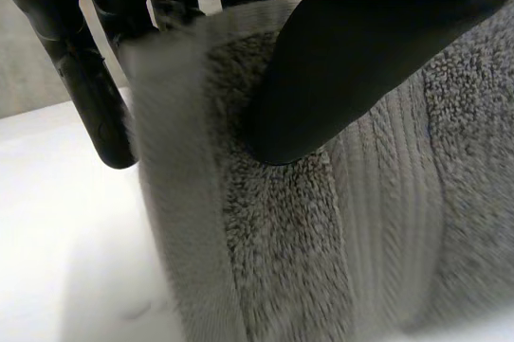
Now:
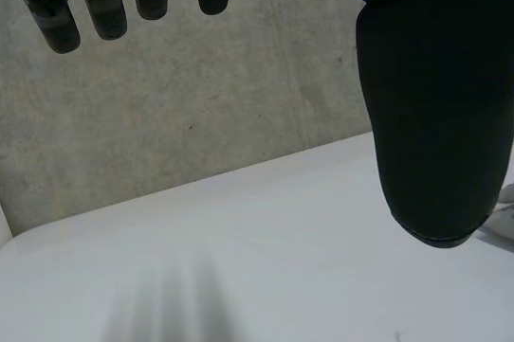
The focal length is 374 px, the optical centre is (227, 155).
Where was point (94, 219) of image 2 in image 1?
[54, 113]
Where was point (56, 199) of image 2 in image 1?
[12, 93]
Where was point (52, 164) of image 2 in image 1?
[4, 57]
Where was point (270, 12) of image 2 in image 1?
out of view
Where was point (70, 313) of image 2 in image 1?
[55, 189]
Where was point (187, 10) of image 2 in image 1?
out of view
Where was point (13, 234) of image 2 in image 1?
out of view
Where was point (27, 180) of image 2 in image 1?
out of view
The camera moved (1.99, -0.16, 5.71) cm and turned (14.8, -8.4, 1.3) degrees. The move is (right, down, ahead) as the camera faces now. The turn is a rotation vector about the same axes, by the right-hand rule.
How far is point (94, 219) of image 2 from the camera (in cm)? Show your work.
Match in image 1: (54, 113)
Lens distortion: small
Without the rotation = (54, 113) rotated by (-14.8, 8.4, -1.3) degrees = (116, 213)
Disparity in x = 116 - 94 = 22 px
Pixels from centre = 116 - 227 = -111 px
Depth = (focal length * move right - pixels from centre * move ahead) / disparity = (374 * 1.99 - (-111) * 5.71) / 22 = (744.26 - (-633.81)) / 22 = 1378.07 / 22 = 62.6 cm
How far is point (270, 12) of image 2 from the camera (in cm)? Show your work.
Match in image 1: out of view, so can't triangulate
Estimated depth ~ 67.7 cm
